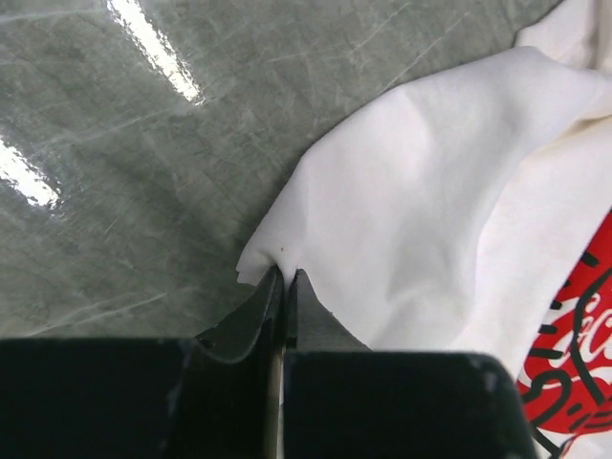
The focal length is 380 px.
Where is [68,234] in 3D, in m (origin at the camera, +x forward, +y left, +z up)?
(0.137, 0.087, -0.001)

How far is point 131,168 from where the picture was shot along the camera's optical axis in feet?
0.456

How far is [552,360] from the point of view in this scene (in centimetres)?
25.0

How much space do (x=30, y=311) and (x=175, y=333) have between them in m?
0.055

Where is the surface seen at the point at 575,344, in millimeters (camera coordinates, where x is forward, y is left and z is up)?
(250, -183, -76)

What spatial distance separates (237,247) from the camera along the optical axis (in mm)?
165

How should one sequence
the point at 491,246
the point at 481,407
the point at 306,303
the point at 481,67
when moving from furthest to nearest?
the point at 491,246 > the point at 481,67 > the point at 306,303 > the point at 481,407

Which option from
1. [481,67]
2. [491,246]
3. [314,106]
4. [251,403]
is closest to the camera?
[251,403]

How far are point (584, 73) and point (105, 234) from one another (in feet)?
0.769

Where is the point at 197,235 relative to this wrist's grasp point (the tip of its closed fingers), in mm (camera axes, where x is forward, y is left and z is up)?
(7, 39, 16)

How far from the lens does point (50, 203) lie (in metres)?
0.132

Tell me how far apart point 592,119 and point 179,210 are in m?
0.224

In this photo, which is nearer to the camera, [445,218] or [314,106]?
[314,106]

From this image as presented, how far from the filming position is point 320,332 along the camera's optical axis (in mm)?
84

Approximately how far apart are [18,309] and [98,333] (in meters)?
0.029

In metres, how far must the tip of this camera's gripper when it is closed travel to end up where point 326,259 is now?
0.034

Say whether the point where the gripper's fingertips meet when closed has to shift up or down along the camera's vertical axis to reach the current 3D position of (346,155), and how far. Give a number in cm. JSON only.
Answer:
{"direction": "up", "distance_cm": 5.2}

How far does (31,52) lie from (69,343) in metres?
0.126

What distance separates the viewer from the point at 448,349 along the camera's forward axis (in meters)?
0.218

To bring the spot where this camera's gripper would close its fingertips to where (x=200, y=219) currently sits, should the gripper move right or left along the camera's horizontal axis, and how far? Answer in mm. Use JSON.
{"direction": "left", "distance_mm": 37}

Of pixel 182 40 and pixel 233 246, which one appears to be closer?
pixel 182 40

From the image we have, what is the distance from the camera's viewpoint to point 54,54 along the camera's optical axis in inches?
4.71

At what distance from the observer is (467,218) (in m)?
0.194

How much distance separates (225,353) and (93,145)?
102 mm

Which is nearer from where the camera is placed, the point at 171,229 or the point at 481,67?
the point at 171,229

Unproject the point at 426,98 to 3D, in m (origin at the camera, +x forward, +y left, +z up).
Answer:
(0.175, -0.057, 0.063)

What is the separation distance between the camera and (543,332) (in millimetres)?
241
